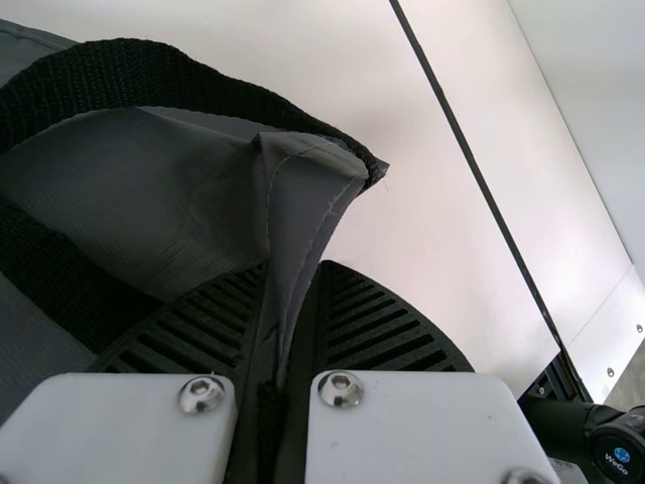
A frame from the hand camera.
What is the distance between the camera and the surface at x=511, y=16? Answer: 719 mm
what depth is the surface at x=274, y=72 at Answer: 435 mm
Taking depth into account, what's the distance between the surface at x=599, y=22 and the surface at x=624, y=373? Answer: 573 mm
